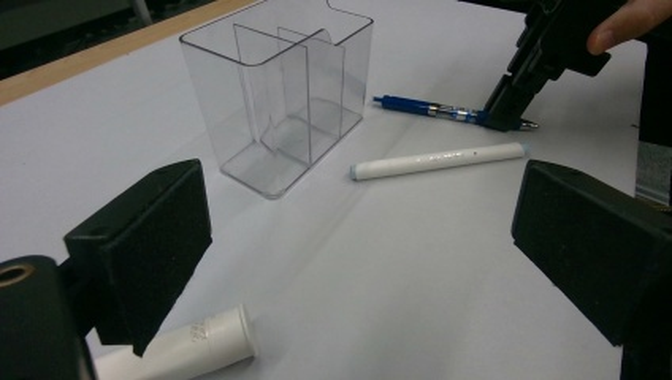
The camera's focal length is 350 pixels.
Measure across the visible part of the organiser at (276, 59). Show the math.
Actual span ≈ 12.9 cm
Edge pixels: (205, 119), (367, 67)
Span in pixels = sqrt((367 - 205)^2 + (119 - 67)^2) = 170 px
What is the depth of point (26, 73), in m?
0.39
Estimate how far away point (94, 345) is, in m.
0.17
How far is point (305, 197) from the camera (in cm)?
24.8
